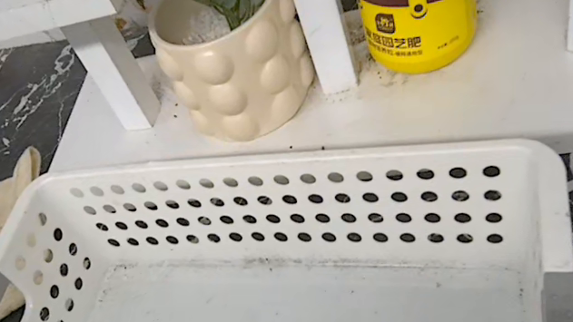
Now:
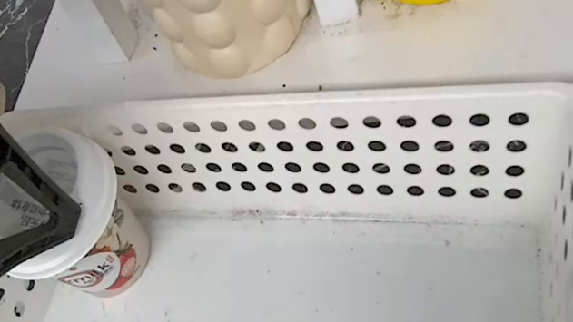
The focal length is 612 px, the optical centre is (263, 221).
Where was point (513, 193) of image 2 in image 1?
[494, 238]
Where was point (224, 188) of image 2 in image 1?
[236, 238]
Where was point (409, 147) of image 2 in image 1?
[399, 198]
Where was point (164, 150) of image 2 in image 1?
[183, 204]
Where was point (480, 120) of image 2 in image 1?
[458, 172]
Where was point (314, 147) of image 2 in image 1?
[315, 199]
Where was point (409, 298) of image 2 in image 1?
out of view
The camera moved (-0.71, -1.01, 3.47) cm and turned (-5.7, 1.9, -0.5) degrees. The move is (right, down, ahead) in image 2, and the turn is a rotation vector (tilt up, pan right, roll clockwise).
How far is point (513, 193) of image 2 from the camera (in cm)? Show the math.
In image 1: (494, 238)
Lens distortion: small
Without the rotation = (494, 238) rotated by (5.7, -1.9, 0.5) degrees = (472, 179)
Disparity in x = 472 - 513 = -41 px
Pixels from centre = 472 - 263 = 209 px
Depth = (focal length * move right - pixels from centre * move ahead) / disparity = (612 * (-0.71) - 209 * 3.47) / (-41) = (-434.52 - 725.23) / (-41) = -1159.75 / (-41) = 28.3 cm
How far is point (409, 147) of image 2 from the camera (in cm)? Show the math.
In image 1: (399, 198)
Lens distortion: small
Without the rotation = (399, 198) rotated by (5.7, -1.9, 0.5) degrees = (379, 138)
Disparity in x = 379 - 409 = -30 px
Pixels from centre = 379 - 263 = 116 px
Depth = (focal length * move right - pixels from centre * move ahead) / disparity = (612 * (-0.71) - 116 * 3.47) / (-30) = (-434.52 - 402.52) / (-30) = -837.04 / (-30) = 27.9 cm
